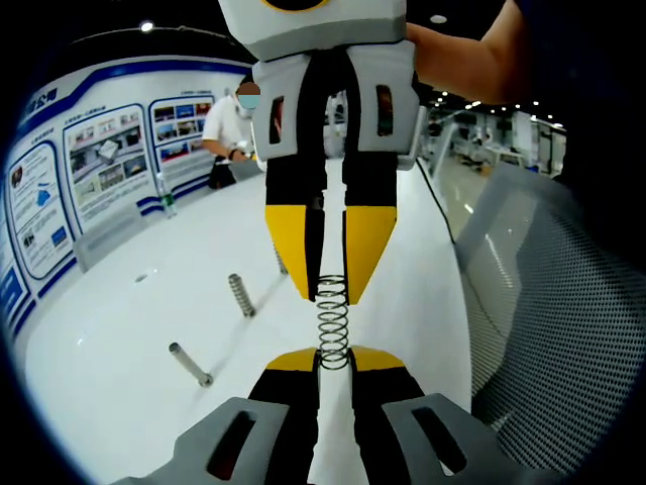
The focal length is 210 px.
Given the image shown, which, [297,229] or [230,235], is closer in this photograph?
[297,229]

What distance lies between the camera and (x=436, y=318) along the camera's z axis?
200mm

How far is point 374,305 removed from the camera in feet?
0.77

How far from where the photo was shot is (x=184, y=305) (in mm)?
261

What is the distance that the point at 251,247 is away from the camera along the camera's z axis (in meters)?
0.40

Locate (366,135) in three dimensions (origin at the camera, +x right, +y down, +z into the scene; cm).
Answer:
(1.5, -4.4, 7.6)

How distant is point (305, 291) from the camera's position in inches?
3.84

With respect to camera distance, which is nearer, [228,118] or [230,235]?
[230,235]

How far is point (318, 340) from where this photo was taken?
20.0cm

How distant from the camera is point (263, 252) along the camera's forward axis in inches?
14.94

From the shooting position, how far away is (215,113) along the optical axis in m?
1.10

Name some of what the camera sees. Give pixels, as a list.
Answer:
- spring (333, 320)

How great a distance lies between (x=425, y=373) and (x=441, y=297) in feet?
0.34

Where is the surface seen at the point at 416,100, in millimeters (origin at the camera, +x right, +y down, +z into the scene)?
(36, -61, 68)

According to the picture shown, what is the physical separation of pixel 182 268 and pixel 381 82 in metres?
0.45

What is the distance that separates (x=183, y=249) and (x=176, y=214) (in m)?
0.52

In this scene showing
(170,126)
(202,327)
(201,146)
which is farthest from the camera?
(201,146)

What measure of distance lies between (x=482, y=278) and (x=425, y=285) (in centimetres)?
10.2
